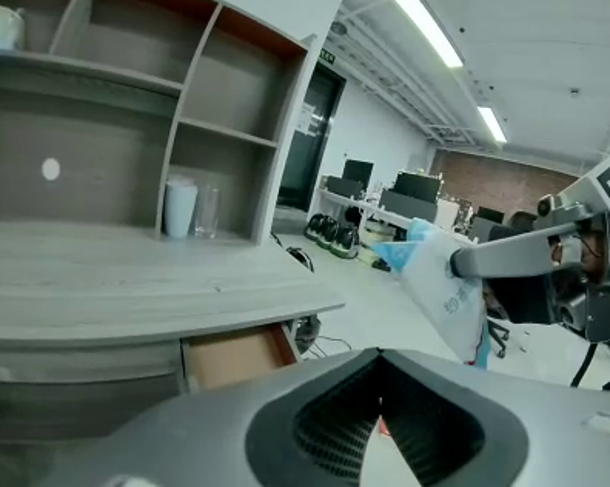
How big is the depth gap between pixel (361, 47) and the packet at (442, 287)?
about 2.51 meters

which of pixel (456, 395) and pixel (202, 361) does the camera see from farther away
pixel (202, 361)

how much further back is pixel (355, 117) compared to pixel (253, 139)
about 3.23 meters

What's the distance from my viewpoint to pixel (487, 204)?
about 3.86 meters

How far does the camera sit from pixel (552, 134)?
about 2.21 meters

